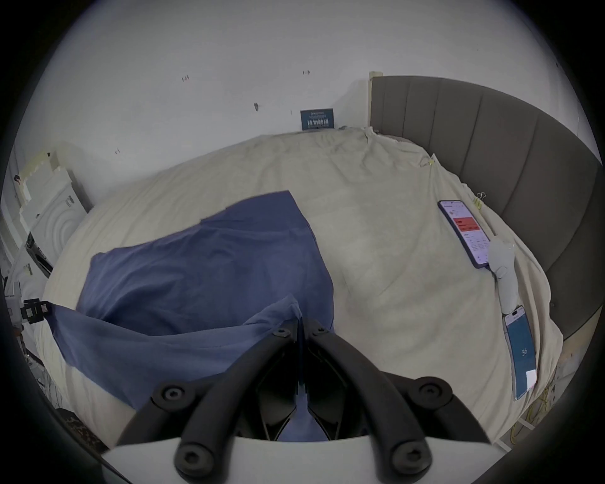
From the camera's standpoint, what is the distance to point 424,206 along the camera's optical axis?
29.9 cm

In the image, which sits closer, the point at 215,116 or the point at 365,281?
the point at 365,281

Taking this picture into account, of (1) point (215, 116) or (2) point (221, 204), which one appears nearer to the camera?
(2) point (221, 204)

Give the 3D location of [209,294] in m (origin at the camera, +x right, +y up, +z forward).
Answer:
(-0.129, -0.072, 0.220)

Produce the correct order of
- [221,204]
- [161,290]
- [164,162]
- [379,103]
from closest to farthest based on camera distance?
[161,290], [221,204], [379,103], [164,162]

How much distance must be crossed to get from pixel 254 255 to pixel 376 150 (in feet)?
1.63

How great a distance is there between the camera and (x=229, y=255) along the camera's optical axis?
24.8 cm

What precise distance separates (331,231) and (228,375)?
25.4 cm

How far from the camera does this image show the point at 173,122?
26.06 inches

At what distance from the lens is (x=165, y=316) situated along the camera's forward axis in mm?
198

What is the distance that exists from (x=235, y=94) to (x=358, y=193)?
845 mm

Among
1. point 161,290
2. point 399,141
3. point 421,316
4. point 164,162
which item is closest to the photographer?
point 421,316

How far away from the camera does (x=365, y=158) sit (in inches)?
18.12

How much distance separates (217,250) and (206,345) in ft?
0.46

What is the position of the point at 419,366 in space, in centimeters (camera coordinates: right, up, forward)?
(13.0, -13.9, 13.9)

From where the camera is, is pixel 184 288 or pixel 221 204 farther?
pixel 221 204

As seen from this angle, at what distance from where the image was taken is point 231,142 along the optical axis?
831 millimetres

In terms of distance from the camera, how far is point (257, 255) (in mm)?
253

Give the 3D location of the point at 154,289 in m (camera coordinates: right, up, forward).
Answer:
(-0.248, -0.079, 0.224)

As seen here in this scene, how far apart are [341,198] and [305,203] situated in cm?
7.1

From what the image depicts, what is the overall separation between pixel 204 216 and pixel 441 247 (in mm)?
462

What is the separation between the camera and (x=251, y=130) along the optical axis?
31.81 inches

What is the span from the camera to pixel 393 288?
0.21m
